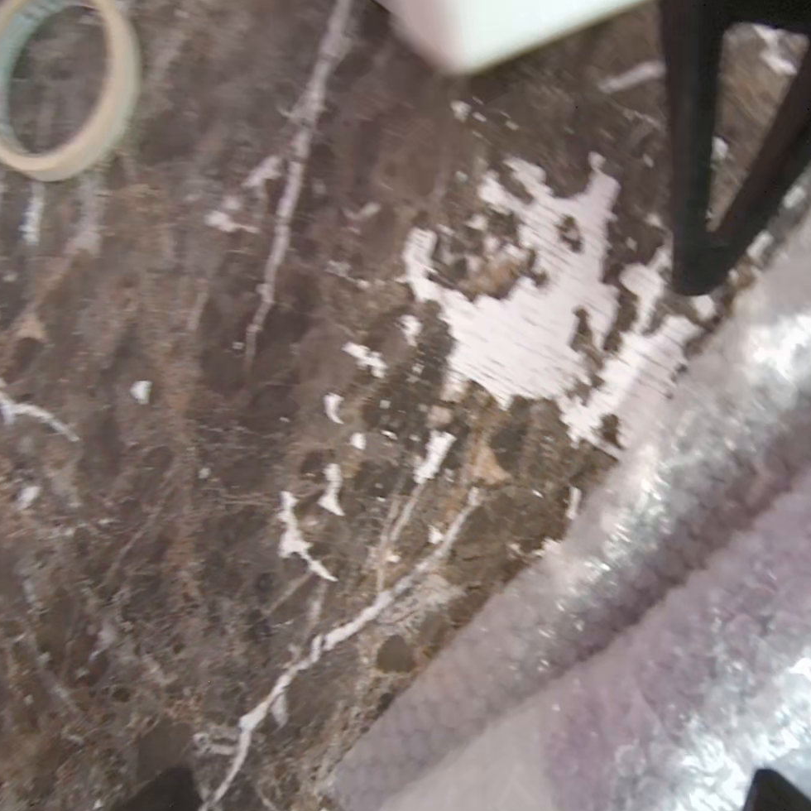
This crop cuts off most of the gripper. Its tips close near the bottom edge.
The remaining forward travel before the fingers are even with the pale tape roll located at (54, 81) is 11 inches.
Aligning the TCP with the pale tape roll located at (54, 81) requires a shift to the left.
In image space, the end effector points at the pale tape roll located at (54, 81) after moving up.
